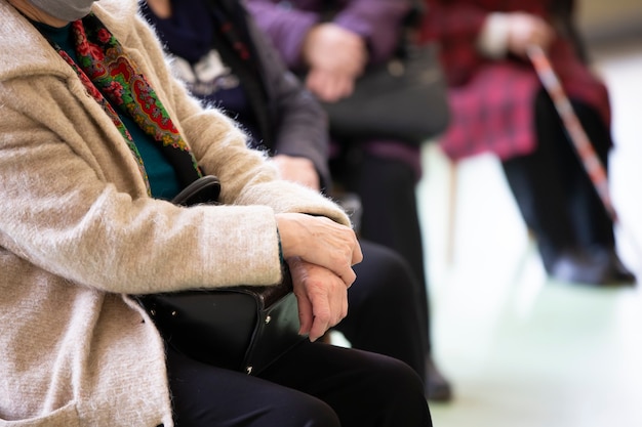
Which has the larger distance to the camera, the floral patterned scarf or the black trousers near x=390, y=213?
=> black trousers
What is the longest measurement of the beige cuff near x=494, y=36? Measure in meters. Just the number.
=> 0.12
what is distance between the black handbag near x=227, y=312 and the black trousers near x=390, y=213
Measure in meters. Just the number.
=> 1.02
